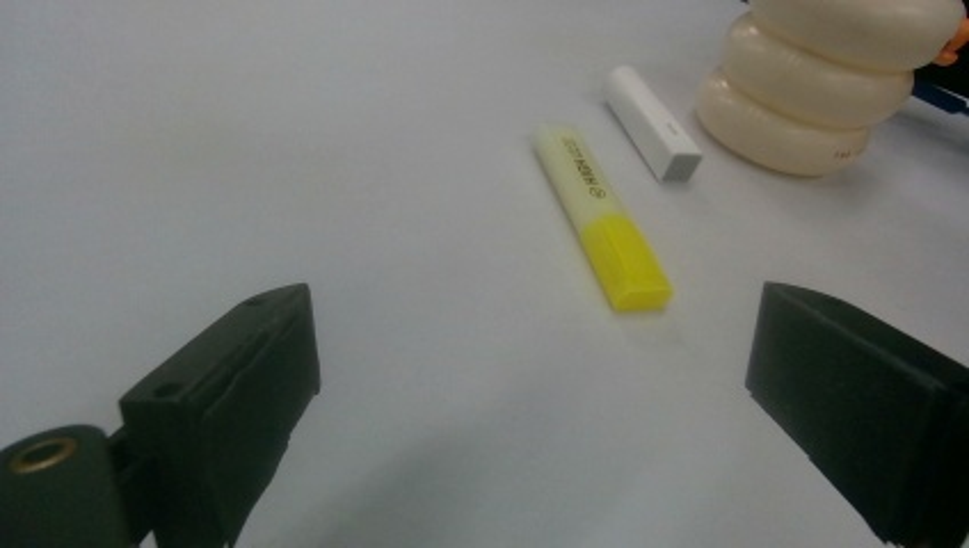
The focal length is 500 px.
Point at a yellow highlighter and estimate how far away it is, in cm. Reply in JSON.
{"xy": [636, 288], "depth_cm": 18.7}
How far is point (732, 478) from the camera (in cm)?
15.3
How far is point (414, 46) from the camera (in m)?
0.326
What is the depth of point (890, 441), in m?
0.064
